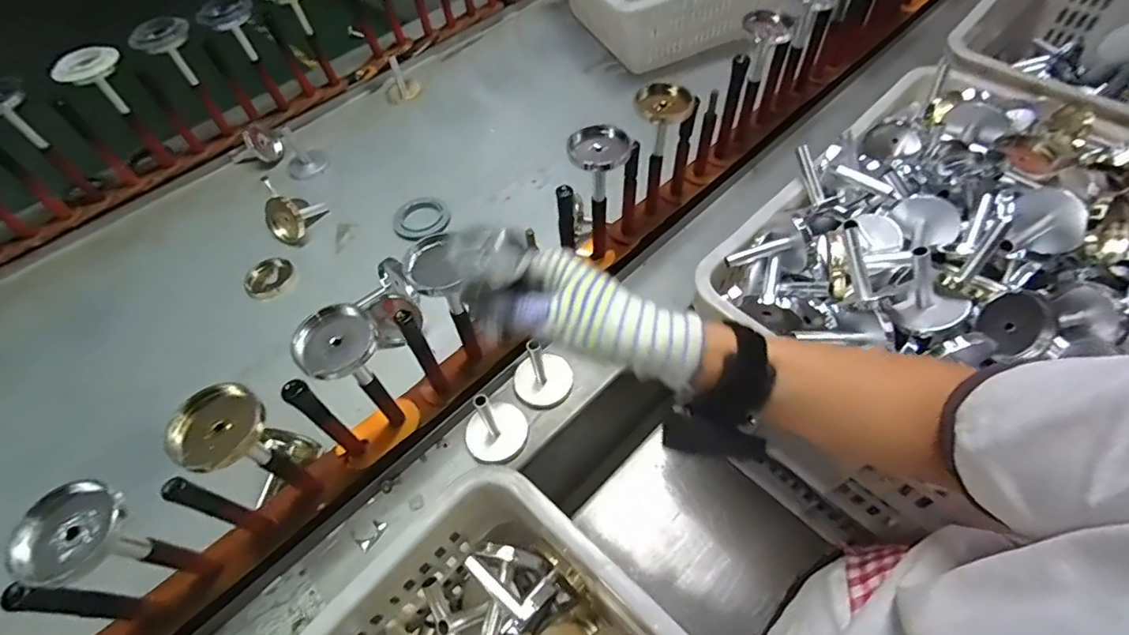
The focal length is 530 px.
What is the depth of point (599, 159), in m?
0.53
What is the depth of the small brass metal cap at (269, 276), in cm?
71.4
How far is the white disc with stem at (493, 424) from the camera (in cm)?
52.8
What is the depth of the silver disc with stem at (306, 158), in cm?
84.9
